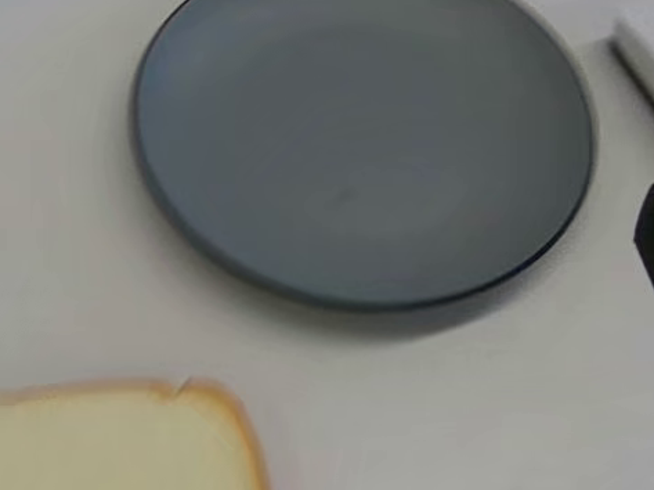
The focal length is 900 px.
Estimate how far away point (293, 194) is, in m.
0.429
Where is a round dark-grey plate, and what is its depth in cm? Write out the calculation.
Position in the image: (361, 112)
Edges: (135, 84), (590, 175)
Apparent size = √((590 − 135)² + (175 − 84)²) = 464 px
Physical size ≈ 22.3 cm
Distance from the camera = focal length × physical size ÷ apparent size = 900 × 22.3 ÷ 464 = 43.3 cm
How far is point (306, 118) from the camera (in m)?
0.452
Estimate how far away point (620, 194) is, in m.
0.438
